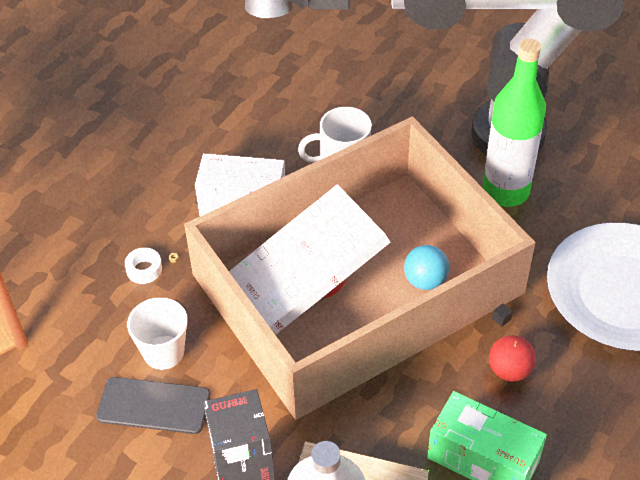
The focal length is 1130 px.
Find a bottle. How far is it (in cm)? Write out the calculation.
Location: (516, 131)
Edges: (492, 117), (542, 127)
Size in the image = √((542 − 492)² + (127 − 117)²) = 51 px
Physical size ≈ 7.5 cm
Depth = focal length × physical size ÷ size in the image = 1130 × 7.5 ÷ 51 = 166.2 cm
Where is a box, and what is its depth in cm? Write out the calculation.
Location: (484, 442)
Edges: (435, 422), (534, 468)
Size in the image = √((534 − 435)² + (468 − 422)²) = 109 px
Physical size ≈ 13.7 cm
Depth = focal length × physical size ÷ size in the image = 1130 × 13.7 ÷ 109 = 142.0 cm
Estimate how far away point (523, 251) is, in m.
1.583
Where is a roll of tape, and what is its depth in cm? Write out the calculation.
Location: (139, 258)
Edges: (126, 270), (160, 261)
Size in the image = √((160 − 126)² + (270 − 261)²) = 35 px
Physical size ≈ 5.2 cm
Depth = focal length × physical size ÷ size in the image = 1130 × 5.2 ÷ 35 = 167.9 cm
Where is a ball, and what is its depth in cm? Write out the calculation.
Location: (426, 267)
Edges: (404, 267), (449, 267)
Size in the image = 449 − 404 = 45 px
Physical size ≈ 6.5 cm
Depth = focal length × physical size ÷ size in the image = 1130 × 6.5 ÷ 45 = 163.2 cm
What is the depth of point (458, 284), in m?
1.542
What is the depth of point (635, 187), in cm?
180.7
